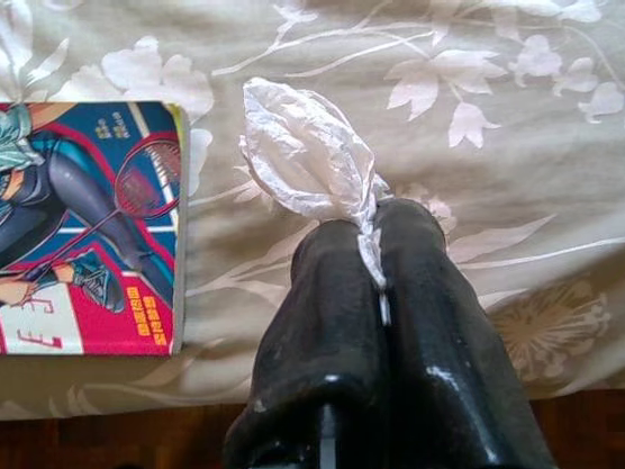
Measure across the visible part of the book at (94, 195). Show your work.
Physical size ≈ 14.9 cm
Opposite edges: (94, 102), (94, 353)
Apparent size = 353 - 102 = 251 px
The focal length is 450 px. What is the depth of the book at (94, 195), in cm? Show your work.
Depth = focal length * physical size / apparent size = 450 * 14.9 / 251 = 26.7 cm
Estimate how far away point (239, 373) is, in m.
0.28
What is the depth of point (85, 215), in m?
0.26
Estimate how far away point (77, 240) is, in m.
0.26
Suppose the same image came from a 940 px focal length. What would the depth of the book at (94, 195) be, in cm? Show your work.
Depth = focal length * physical size / apparent size = 940 * 14.9 / 251 = 55.8 cm
